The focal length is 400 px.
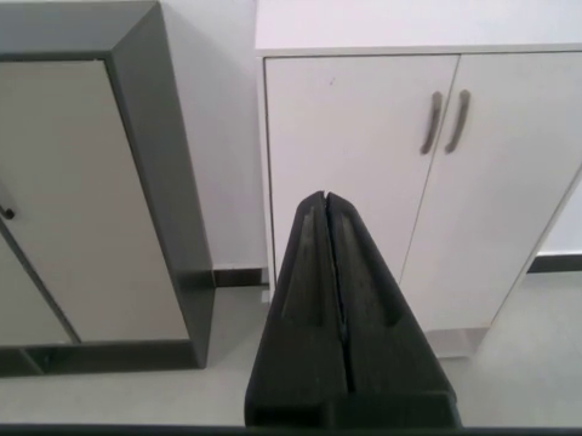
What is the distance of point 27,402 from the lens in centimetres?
102.3

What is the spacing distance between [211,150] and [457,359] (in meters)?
0.864

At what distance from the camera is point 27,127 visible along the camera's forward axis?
1.900 ft

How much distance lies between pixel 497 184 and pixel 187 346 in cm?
79.1

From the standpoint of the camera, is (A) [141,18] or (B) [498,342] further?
(B) [498,342]

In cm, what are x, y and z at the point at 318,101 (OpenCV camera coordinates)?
(3.8, -16.6, 57.1)

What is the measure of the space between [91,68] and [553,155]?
71.5cm

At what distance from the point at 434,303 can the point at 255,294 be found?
1.803 feet

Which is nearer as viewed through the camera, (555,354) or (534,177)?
(534,177)

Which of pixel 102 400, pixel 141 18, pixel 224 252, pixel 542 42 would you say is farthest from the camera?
pixel 224 252

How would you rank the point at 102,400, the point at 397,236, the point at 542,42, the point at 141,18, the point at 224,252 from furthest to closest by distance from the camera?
the point at 224,252, the point at 102,400, the point at 397,236, the point at 141,18, the point at 542,42

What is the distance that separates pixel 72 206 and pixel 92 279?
0.634 feet

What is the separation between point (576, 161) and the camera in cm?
67.3

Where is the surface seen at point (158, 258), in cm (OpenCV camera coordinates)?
(-25.7, 7.9, 76.9)

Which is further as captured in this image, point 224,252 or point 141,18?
point 224,252

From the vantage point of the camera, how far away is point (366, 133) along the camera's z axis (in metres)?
0.613

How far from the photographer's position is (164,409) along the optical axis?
100.9cm

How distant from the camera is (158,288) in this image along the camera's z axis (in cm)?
83.0

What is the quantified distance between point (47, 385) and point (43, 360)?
0.072 m

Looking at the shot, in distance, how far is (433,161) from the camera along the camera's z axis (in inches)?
25.86

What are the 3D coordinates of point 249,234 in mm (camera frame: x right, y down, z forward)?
(-125, 49, 1176)

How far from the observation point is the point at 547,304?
3.948 feet

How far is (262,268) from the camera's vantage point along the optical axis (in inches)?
49.30
